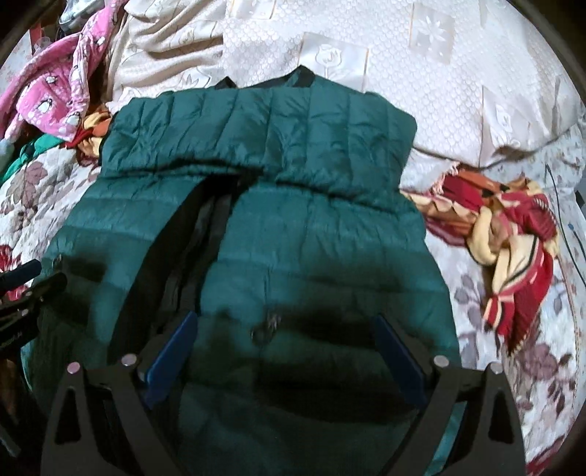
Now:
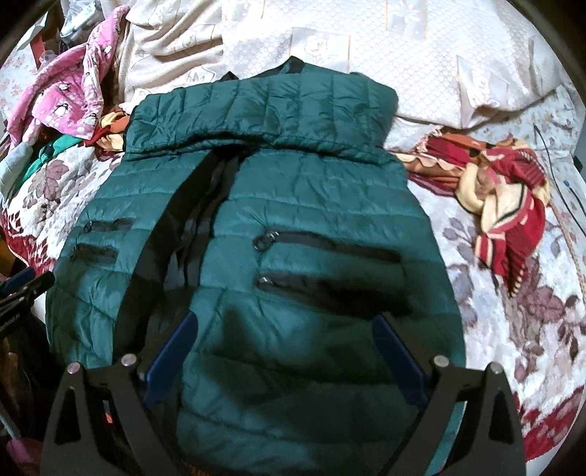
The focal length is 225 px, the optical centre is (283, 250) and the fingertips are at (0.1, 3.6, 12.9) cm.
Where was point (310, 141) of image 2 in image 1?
[320, 181]
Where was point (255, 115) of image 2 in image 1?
[254, 140]
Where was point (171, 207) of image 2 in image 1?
[149, 263]
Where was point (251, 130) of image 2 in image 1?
[249, 160]
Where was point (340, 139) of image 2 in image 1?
[356, 181]
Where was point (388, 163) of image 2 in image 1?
[407, 212]
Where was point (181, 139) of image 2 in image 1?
[162, 162]
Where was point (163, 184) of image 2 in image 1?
[139, 222]
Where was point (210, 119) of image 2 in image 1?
[199, 140]
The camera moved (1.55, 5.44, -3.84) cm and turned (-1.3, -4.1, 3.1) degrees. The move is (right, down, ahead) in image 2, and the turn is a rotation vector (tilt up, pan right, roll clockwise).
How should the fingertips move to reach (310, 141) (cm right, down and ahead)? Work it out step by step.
Same point in image 1: (320, 181)
Lens distortion: too large to triangulate
Depth by eye ~ 24.5 cm
Right of the camera ~ 3.1 cm
Down from the camera ~ -12.9 cm
Offset = (right, down, depth) - fingertips = (3.1, -12.9, 24.5) - (0.1, 3.6, 12.9) = (3.0, -16.5, 11.6) cm
Would the fingertips close on that exact spot? no
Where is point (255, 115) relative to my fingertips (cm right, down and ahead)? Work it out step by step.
Same point in image 1: (254, 140)
Lens distortion: too large to triangulate
Depth by eye ~ 25.0 cm
Right of the camera ~ -3.7 cm
Down from the camera ~ -17.2 cm
Offset = (right, down, depth) - fingertips = (-3.7, -17.2, 25.0) - (0.1, 3.6, 12.9) = (-3.8, -20.8, 12.1) cm
Would the fingertips close on that exact spot? no
